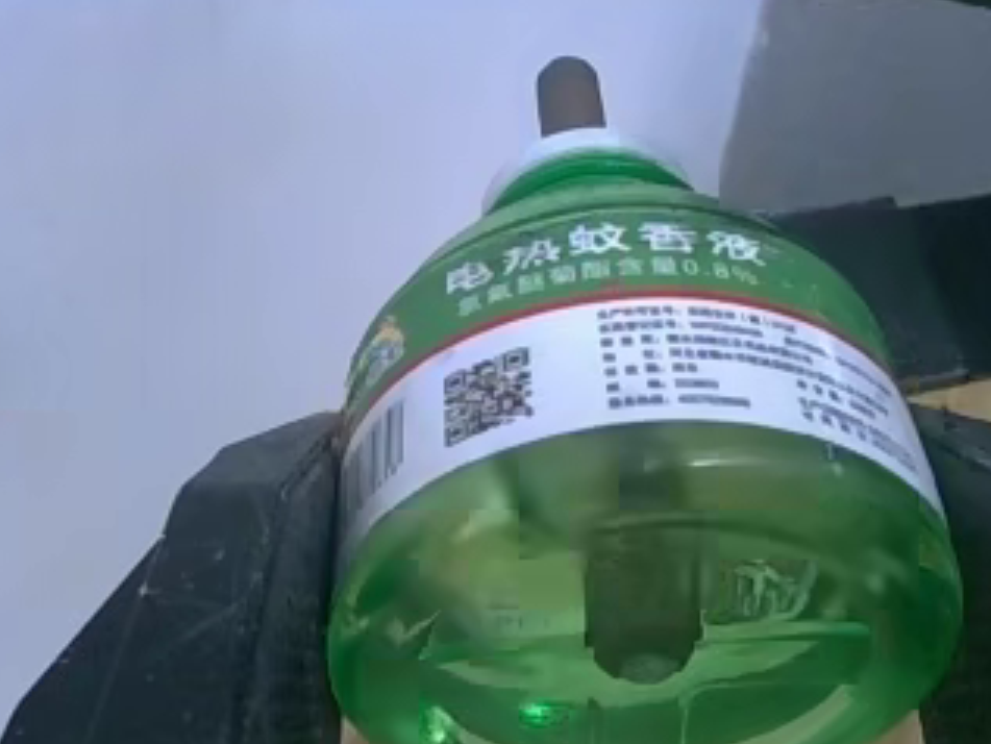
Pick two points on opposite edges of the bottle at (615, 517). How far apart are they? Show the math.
Actual size ≈ 4.6 cm
Edges: (374, 319), (879, 734)
Size in pixels = sqrt((879 - 374)^2 + (734 - 319)^2) = 654 px
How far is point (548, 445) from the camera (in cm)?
7.2
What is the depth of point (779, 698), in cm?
8.5
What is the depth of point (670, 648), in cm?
7.9
